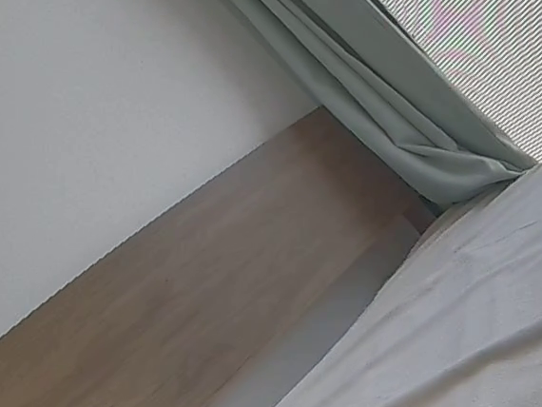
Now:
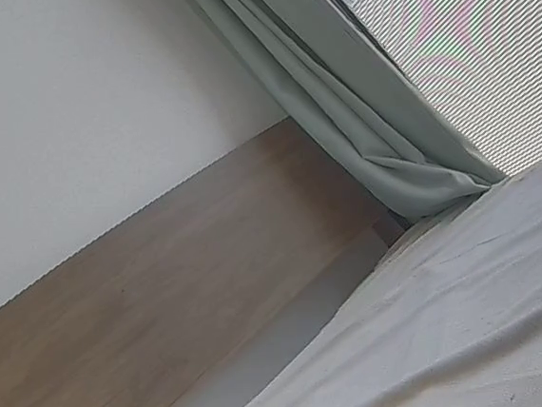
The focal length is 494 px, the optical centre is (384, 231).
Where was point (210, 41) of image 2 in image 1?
[240, 33]
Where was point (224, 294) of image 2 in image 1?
[265, 281]
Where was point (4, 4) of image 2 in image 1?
[34, 0]
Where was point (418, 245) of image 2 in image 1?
[453, 231]
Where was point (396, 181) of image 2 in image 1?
[430, 168]
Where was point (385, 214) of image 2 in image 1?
[417, 201]
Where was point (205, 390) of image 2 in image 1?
[250, 375]
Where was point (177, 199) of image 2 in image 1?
[216, 189]
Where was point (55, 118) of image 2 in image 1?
[92, 113]
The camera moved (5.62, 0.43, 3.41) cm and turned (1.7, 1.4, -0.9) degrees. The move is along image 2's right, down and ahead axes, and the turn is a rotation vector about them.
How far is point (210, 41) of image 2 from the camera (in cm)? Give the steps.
Match in image 1: (240, 33)
Lens distortion: too large to triangulate
Estimated depth ≈ 134.9 cm
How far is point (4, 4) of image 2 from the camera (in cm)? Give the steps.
Match in image 1: (34, 0)
Lens distortion: too large to triangulate
Estimated depth ≈ 105.0 cm
